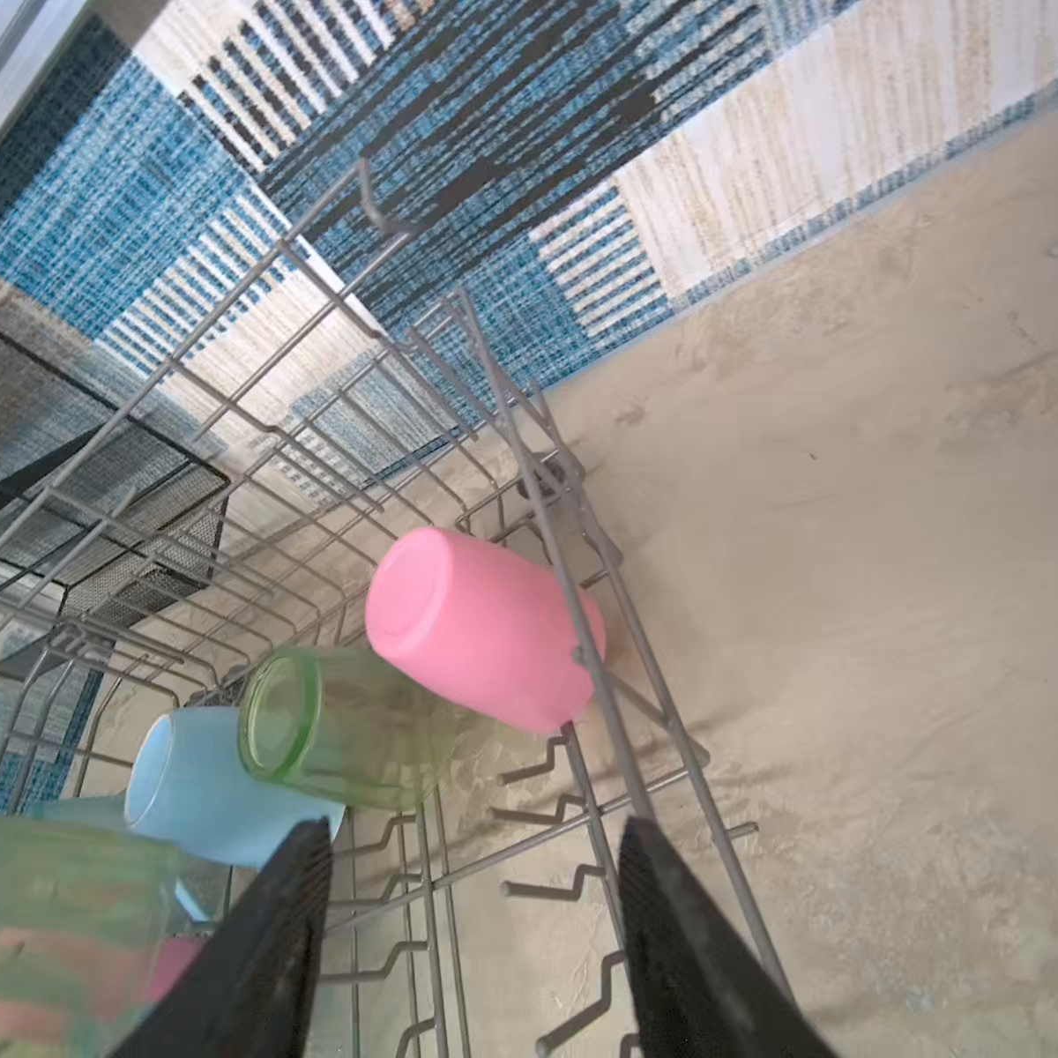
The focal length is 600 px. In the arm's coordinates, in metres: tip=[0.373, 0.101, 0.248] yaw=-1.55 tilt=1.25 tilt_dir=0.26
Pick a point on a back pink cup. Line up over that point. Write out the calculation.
Back pink cup: at (468, 619)
Going straight down, the gripper lands at: (806, 981)
Offset right in the picture ≈ -0.063 m
Offset up in the picture ≈ 0.110 m
Picture right, in the arm's axes = (cos(yaw), sin(yaw)) = (cos(-1.55), sin(-1.55)) = (0.021, -1.000)
Picture up, in the arm's axes = (-sin(yaw), cos(yaw)) = (1.000, 0.021)
Move = offset right × picture right + offset up × picture up = -0.063 × (0.021, -1.000) + 0.110 × (1.000, 0.021) = (0.109, 0.065) m
New position = tip + move = (0.373, 0.101) + (0.109, 0.065) = (0.482, 0.166) m
Distance to move = √(0.109² + 0.065²) = 0.127 m
Lined up already (within 0.02 m)? 0.127 ≥ 0.02, so no
